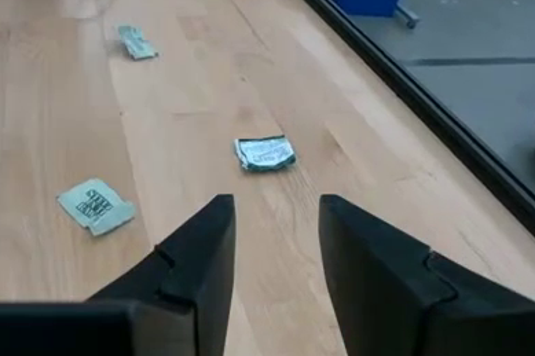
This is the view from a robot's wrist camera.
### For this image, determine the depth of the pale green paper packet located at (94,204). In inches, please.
Somewhere near 12.1 in.

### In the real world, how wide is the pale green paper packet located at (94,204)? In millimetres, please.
It measures about 32 mm.

